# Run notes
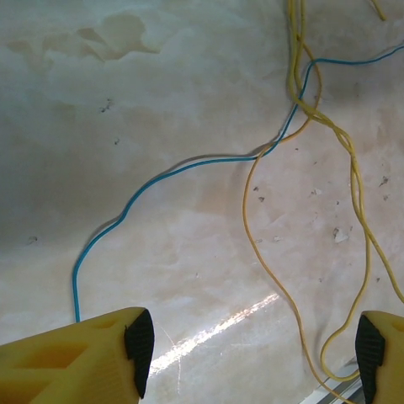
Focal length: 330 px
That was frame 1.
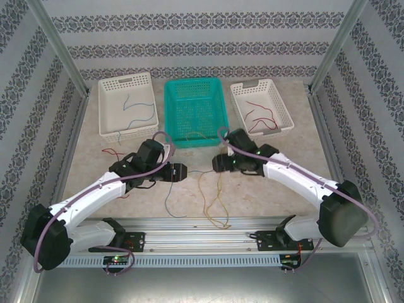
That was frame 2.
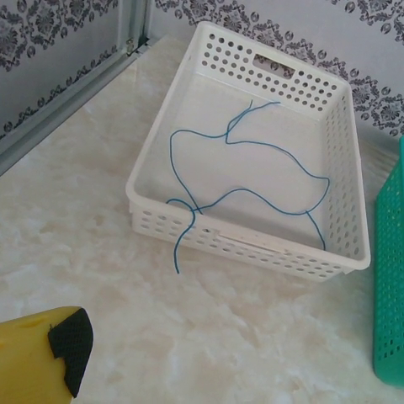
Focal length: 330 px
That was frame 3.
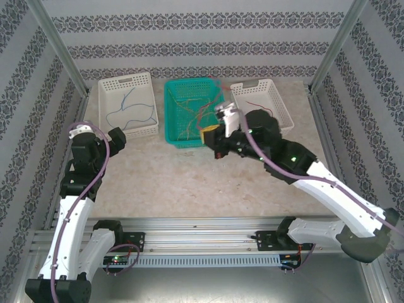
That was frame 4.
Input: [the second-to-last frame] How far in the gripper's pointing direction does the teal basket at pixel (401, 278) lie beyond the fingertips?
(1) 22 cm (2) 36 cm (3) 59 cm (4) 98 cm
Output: 1
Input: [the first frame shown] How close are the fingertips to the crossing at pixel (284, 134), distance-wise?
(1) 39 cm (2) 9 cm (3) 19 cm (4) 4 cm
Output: 3
